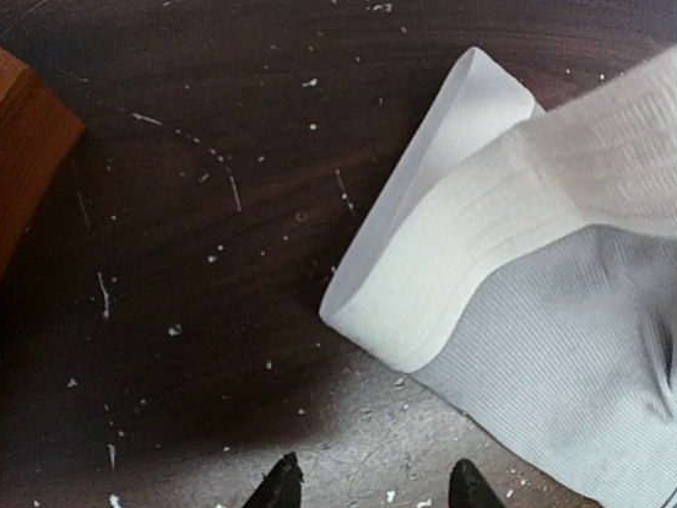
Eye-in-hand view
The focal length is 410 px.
[INFO] pixel (662,303) camera range: 157 millimetres.
[INFO] distance camera to pixel (80,315): 124 millimetres.
[INFO] pixel (191,349) vs pixel (351,12) nearer: Pixel (191,349).
[INFO] pixel (629,422) distance from lens: 158 millimetres.
